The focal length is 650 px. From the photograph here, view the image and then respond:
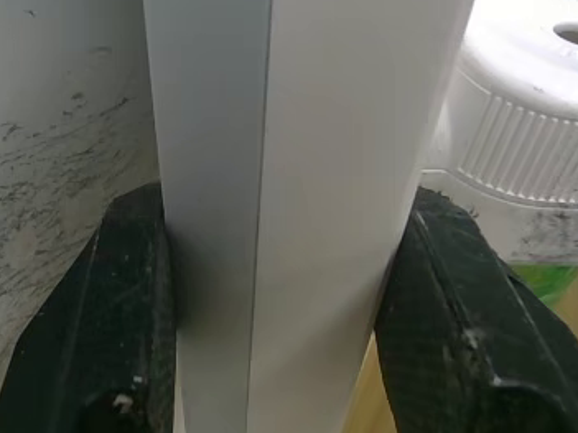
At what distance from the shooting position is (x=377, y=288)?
3.21 inches

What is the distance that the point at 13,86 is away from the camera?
0.086 metres

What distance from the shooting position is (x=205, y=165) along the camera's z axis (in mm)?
68

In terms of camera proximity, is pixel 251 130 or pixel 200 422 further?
pixel 200 422

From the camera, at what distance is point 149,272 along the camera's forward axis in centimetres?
7.0

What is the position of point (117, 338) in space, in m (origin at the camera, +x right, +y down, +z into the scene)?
(-0.017, 0.012, 0.064)

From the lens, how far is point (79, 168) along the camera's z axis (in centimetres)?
10.9

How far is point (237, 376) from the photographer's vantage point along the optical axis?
9.4 centimetres

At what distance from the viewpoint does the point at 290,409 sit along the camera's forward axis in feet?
0.331

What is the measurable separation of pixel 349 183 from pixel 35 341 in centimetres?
3.6

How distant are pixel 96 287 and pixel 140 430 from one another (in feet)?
0.051

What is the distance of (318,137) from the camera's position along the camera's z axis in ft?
0.213

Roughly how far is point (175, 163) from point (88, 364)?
22mm

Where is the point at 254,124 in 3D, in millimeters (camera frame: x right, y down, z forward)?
(-4, -9, 64)

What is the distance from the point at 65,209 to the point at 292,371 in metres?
0.048

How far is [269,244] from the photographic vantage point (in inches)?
2.94

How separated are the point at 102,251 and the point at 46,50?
3.3 cm

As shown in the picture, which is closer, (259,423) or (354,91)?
(354,91)

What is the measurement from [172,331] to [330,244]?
0.021 meters

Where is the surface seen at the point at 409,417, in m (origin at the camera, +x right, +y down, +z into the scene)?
(0.013, 0.023, 0.079)

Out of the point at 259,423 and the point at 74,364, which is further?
the point at 259,423
